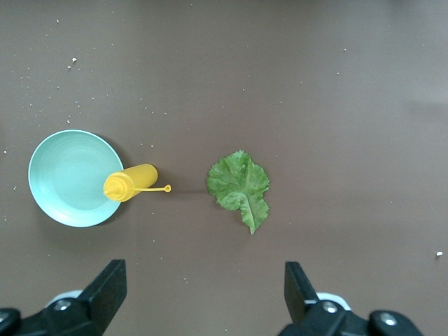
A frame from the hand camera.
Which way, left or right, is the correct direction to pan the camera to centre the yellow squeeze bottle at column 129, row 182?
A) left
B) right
A) left

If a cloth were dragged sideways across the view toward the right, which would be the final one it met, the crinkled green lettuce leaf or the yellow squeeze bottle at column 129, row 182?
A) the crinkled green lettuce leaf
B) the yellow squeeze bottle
A) the crinkled green lettuce leaf

